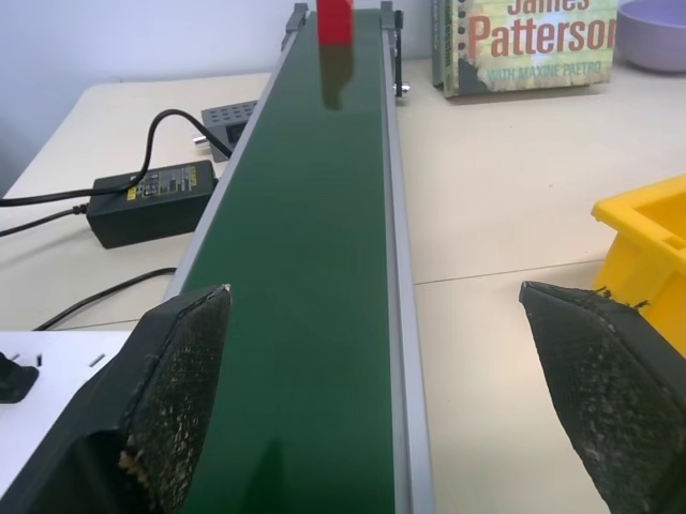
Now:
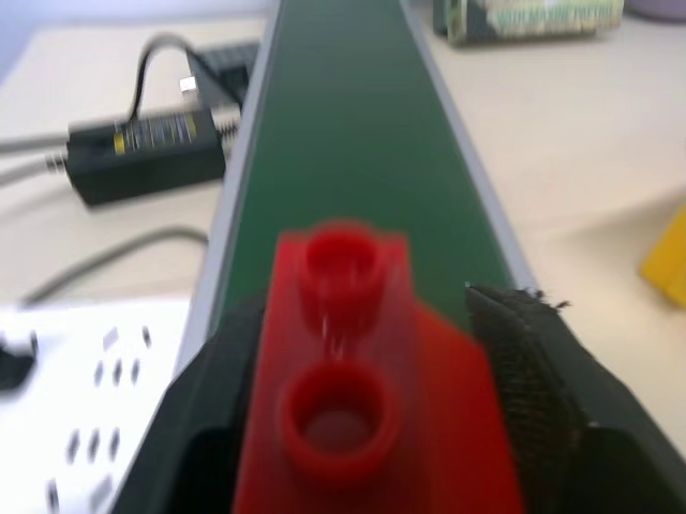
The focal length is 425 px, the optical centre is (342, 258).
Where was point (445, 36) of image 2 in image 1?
[441, 90]
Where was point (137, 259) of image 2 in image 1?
[136, 292]
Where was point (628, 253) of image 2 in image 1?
hidden
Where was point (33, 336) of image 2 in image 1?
[37, 355]
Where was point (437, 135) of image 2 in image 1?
[380, 196]
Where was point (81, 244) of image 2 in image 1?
[93, 277]
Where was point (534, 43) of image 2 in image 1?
[526, 96]
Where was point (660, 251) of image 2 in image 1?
hidden
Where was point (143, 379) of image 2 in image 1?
hidden
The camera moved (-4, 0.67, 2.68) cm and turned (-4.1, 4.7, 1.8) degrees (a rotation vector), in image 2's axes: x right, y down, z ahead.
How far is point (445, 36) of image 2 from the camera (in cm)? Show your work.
In image 1: (441, 90)
Lens distortion: small
Without the rotation = (441, 90) rotated by (4.1, -4.7, -1.8) degrees = (402, 54)
Shift in x = 402 - 445 = -43 px
Pixels from centre = 402 - 342 = 60 px
Depth = (focal length * move right - pixels from centre * move ahead) / shift = (425 * (-4) - 60 * 2.68) / (-43) = (-1700 - 160.8) / (-43) = -1860.8 / (-43) = 43.3 cm
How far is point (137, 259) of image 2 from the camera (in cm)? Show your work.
In image 1: (136, 292)
Lens distortion: small
Without the rotation = (136, 292) rotated by (4.1, -4.7, -1.8) degrees = (93, 270)
Shift in x = 93 - 137 = -44 px
Pixels from centre = 93 - 342 = -249 px
Depth = (focal length * move right - pixels from centre * move ahead) / shift = (425 * (-4) - (-249) * 2.68) / (-44) = (-1700 - (-667.32)) / (-44) = -1032.68 / (-44) = 23.5 cm
